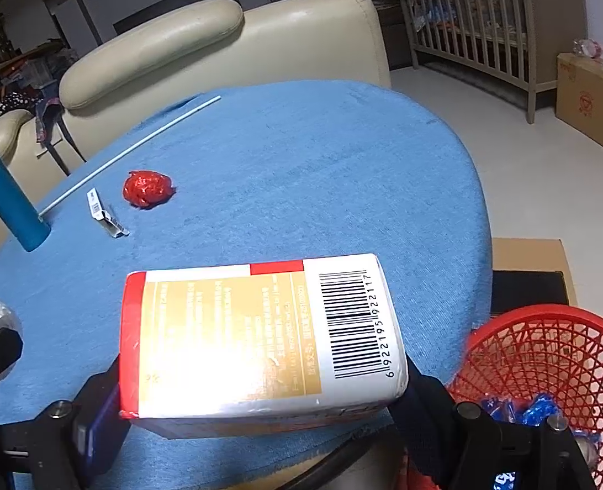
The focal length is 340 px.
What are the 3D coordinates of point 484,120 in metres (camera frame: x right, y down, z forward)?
(1.024, -0.673, 1.584)

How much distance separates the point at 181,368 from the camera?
8.2 centimetres

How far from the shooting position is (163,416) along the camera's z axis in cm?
7.4

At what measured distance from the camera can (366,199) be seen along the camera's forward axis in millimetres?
329

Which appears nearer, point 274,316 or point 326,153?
point 274,316

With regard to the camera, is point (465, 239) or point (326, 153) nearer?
point (465, 239)

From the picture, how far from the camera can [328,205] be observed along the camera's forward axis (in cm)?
33.7

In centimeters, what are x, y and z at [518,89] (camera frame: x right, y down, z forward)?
(133.2, -91.1, 157.9)

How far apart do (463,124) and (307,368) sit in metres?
1.874

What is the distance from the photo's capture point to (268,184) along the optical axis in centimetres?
39.6

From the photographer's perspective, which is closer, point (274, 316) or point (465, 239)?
point (274, 316)

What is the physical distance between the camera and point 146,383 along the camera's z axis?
0.078 meters

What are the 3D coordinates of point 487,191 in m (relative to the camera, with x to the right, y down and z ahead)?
(0.744, -0.207, 1.195)

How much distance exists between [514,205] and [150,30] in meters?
1.311

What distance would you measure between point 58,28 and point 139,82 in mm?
4471

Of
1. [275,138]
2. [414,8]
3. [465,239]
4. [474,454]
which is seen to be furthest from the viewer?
[414,8]

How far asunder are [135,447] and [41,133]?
35.99 inches

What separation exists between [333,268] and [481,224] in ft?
0.742

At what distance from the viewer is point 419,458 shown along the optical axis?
0.238ft

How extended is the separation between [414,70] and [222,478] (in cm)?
282.7

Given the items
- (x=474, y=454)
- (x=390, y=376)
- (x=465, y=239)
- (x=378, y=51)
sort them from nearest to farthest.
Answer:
(x=474, y=454), (x=390, y=376), (x=465, y=239), (x=378, y=51)

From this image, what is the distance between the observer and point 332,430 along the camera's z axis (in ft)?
0.591

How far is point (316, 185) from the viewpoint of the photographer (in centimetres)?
36.8
